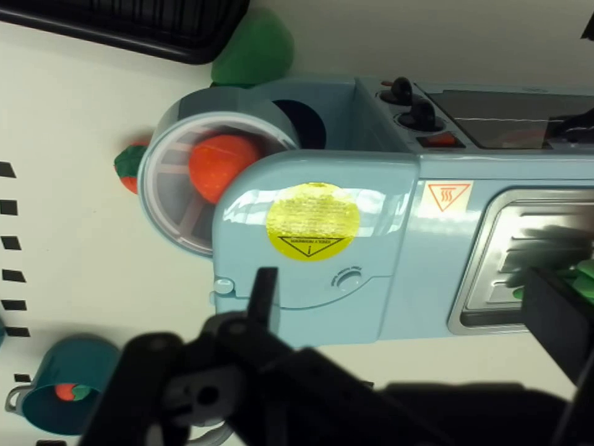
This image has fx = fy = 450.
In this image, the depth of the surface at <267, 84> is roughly 42.3 cm.
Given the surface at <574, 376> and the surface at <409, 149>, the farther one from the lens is the surface at <409, 149>.
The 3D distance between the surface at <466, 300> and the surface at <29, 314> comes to 54.4 cm.
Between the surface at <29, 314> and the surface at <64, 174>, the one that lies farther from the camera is the surface at <29, 314>.
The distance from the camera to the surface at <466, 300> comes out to 38.7 cm.
